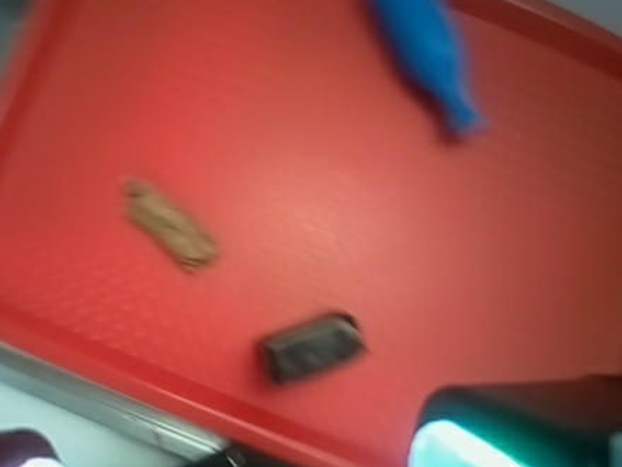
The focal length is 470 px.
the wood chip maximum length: 64 millimeters.
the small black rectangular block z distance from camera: 224 millimeters.
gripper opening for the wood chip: 23 millimeters.
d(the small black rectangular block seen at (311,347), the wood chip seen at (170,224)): 102 millimeters.
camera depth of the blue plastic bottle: 251 millimeters.
